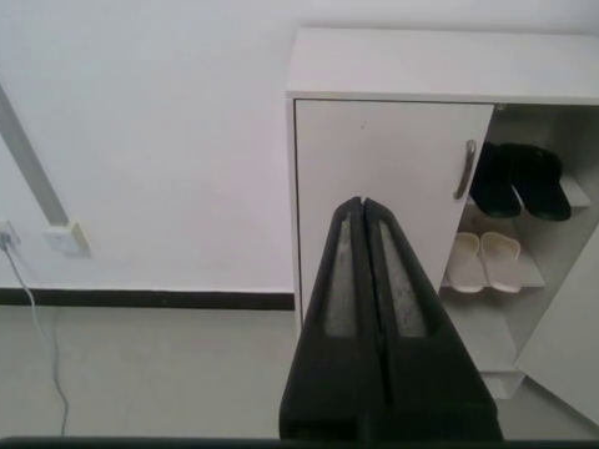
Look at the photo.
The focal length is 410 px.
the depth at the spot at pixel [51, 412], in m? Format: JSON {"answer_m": 1.087}
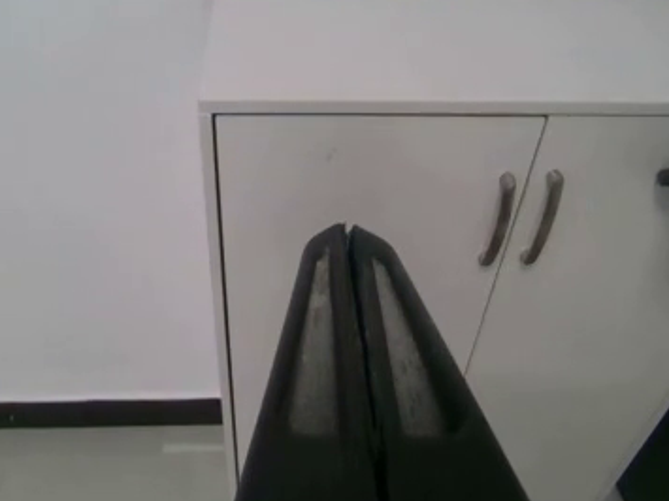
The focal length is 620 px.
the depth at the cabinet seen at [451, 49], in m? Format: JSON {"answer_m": 0.566}
